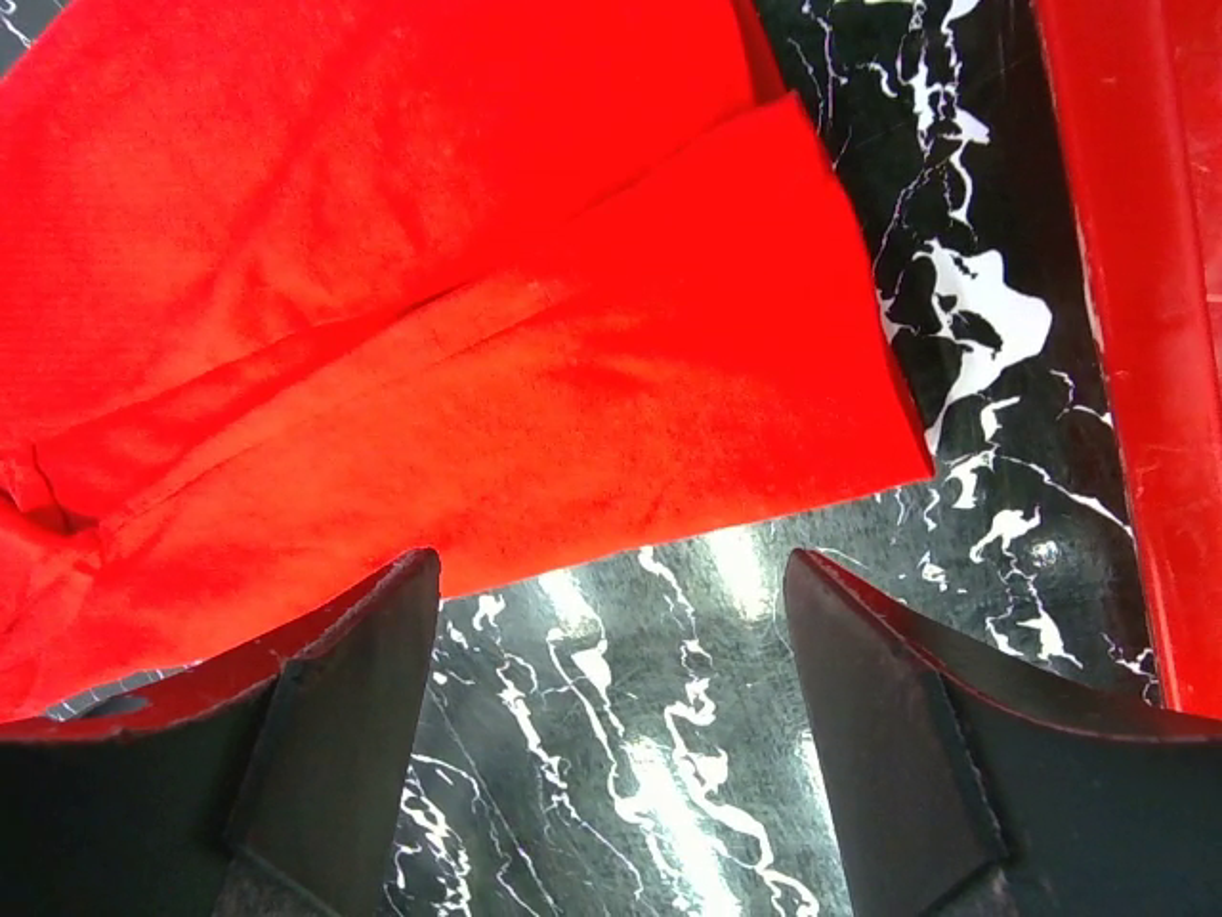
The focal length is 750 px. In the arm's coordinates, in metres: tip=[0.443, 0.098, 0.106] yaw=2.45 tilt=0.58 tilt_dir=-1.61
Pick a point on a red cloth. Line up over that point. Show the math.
Red cloth: at (493, 285)
Spot straight below the gripper: (721, 421)
Offset right in the image ~ -0.073 m
Offset up in the image ~ 0.036 m
Image right, in the arm's axes = (cos(yaw), sin(yaw)) = (cos(2.45), sin(2.45)) = (-0.770, 0.638)
Image up, in the arm's axes = (-sin(yaw), cos(yaw)) = (-0.638, -0.770)
Move = offset right * image right + offset up * image up = -0.073 * (-0.770, 0.638) + 0.036 * (-0.638, -0.770) = (0.033, -0.074) m
Goal = tip + move = (0.443, 0.098) + (0.033, -0.074) = (0.476, 0.024) m
Length of the move = sqrt(0.033**2 + (-0.074)**2) = 0.081 m
Lined up to begin with (within 0.02 m)? 0.081 >= 0.02, so no
